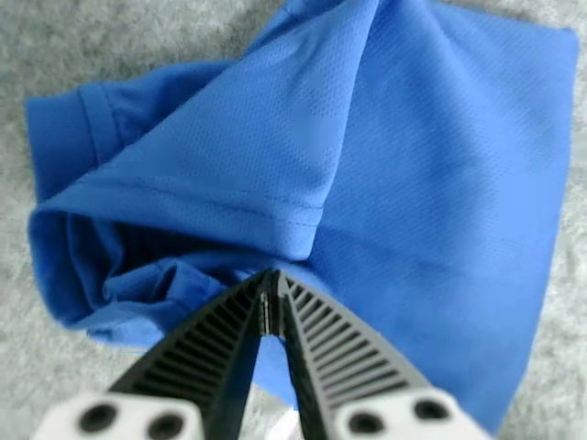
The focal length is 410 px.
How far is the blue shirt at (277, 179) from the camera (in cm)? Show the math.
Actual span ≈ 19.4 cm
Endpoints: (28, 128), (555, 236)
Span in pixels = √((555 − 28)² + (236 − 128)²) = 538 px
Distance from the camera = focal length × actual span / span in pixels = 410 × 19.4 / 538 = 14.8 cm
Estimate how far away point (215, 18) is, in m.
0.147
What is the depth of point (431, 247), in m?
0.153
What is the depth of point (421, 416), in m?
0.074
